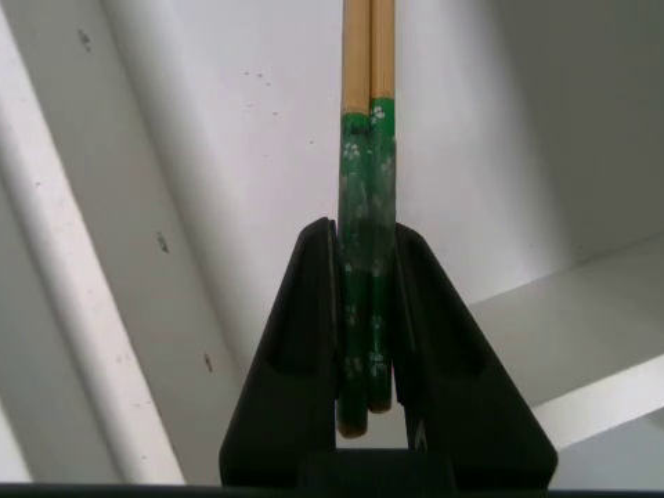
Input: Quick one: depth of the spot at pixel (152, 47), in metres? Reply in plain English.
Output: Looking through the camera, the spot at pixel (152, 47) is about 0.277 metres away.
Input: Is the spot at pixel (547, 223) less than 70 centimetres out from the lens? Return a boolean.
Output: True
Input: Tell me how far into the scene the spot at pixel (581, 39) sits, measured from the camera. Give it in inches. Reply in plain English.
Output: Seen from the camera, the spot at pixel (581, 39) lies at a depth of 11.6 inches.
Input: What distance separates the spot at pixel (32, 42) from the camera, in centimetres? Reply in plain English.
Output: The camera is separated from the spot at pixel (32, 42) by 14.8 centimetres.
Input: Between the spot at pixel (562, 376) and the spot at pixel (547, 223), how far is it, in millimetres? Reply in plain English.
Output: The estimated distance from the spot at pixel (562, 376) to the spot at pixel (547, 223) is 158 millimetres.
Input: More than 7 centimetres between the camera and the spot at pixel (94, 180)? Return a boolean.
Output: True
